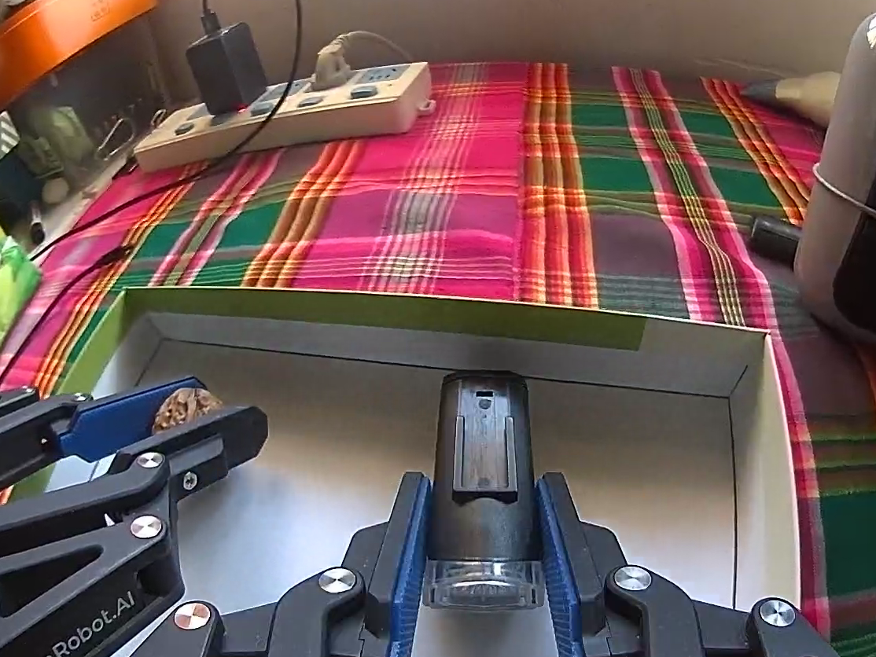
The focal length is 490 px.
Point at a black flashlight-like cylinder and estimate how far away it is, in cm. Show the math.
Location: (483, 525)
Edge pixels: (434, 490), (533, 490)
Span in the image = 533 - 434 = 99 px
Physical span: about 2.4 cm
Distance = focal length * physical span / span in the image = 490 * 2.4 / 99 = 11.9 cm
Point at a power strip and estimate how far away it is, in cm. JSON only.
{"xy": [383, 99], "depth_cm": 26.3}
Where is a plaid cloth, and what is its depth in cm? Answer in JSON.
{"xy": [645, 167], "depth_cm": 23.5}
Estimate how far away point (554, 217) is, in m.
0.210
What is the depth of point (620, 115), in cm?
27.5
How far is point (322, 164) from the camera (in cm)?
26.5
